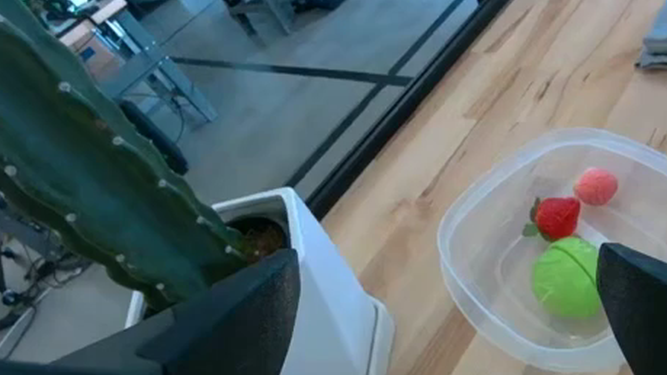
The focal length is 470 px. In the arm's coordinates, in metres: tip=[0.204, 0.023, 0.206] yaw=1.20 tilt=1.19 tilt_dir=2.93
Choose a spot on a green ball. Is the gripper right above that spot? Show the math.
Green ball: pixel (567, 262)
Going straight down, the gripper lands: below the image
Error right in the image: about 0.033 m
Error up in the image: about 0.121 m
Image right, in the arm's axes = (cos(yaw), sin(yaw)) = (cos(1.20), sin(1.20)) = (0.362, 0.932)
Image up, in the arm's axes = (-sin(yaw), cos(yaw)) = (-0.932, 0.362)
Move = error right * image right + error up * image up = 0.033 * (0.362, 0.932) + 0.121 * (-0.932, 0.362) = (-0.101, 0.075) m
New position = tip + move = (0.204, 0.023) + (-0.101, 0.075) = (0.103, 0.098) m
Length of the move = sqrt((-0.101)^2 + 0.075^2) = 0.126 m
Lined up (within 0.02 m)? 0.126 >= 0.02, so no
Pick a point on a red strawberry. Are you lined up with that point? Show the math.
Red strawberry: pixel (554, 211)
Going straight down, the gripper lands: below the image
Error right in the image: about 0.035 m
Error up in the image: about 0.177 m
Image right, in the arm's axes = (cos(yaw), sin(yaw)) = (cos(1.20), sin(1.20)) = (0.362, 0.932)
Image up, in the arm's axes = (-sin(yaw), cos(yaw)) = (-0.932, 0.362)
Move = error right * image right + error up * image up = 0.035 * (0.362, 0.932) + 0.177 * (-0.932, 0.362) = (-0.152, 0.097) m
New position = tip + move = (0.204, 0.023) + (-0.152, 0.097) = (0.052, 0.120) m
Length of the move = sqrt((-0.152)^2 + 0.097^2) = 0.180 m
Lined up (within 0.02 m)? 0.180 >= 0.02, so no
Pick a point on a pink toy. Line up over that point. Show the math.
Pink toy: pixel (596, 185)
Going straight down, the gripper lands: below the image
Error right in the image: about 0.072 m
Error up in the image: about 0.199 m
Image right, in the arm's axes = (cos(yaw), sin(yaw)) = (cos(1.20), sin(1.20)) = (0.362, 0.932)
Image up, in the arm's axes = (-sin(yaw), cos(yaw)) = (-0.932, 0.362)
Move = error right * image right + error up * image up = 0.072 * (0.362, 0.932) + 0.199 * (-0.932, 0.362) = (-0.159, 0.139) m
New position = tip + move = (0.204, 0.023) + (-0.159, 0.139) = (0.045, 0.162) m
Length of the move = sqrt((-0.159)^2 + 0.139^2) = 0.211 m
Lined up before the move (within 0.02 m)? 0.211 >= 0.02, so no
